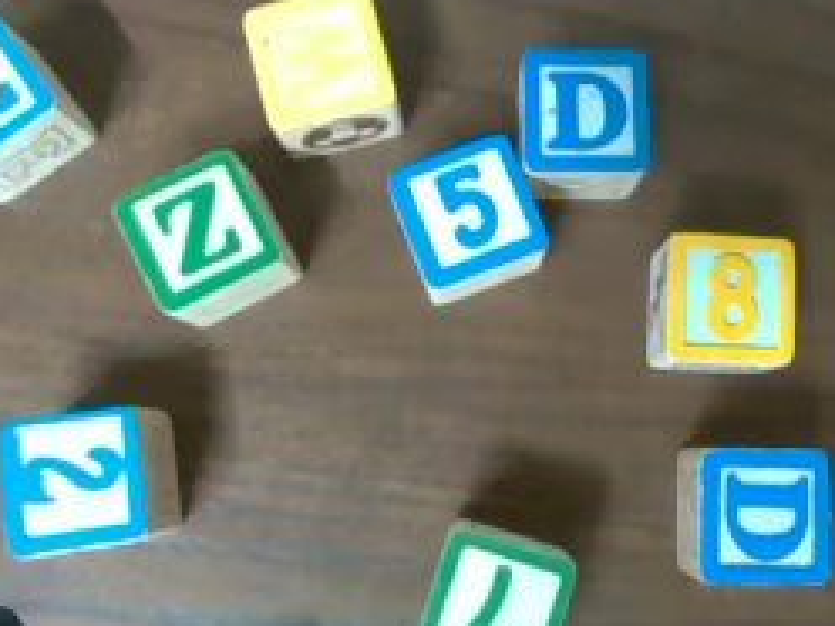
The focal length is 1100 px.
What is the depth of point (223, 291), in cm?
24.9
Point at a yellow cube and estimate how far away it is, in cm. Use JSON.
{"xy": [328, 92], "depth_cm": 25.9}
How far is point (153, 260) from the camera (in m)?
0.248
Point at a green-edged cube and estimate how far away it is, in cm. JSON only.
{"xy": [506, 580], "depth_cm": 24.5}
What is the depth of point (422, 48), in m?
0.293
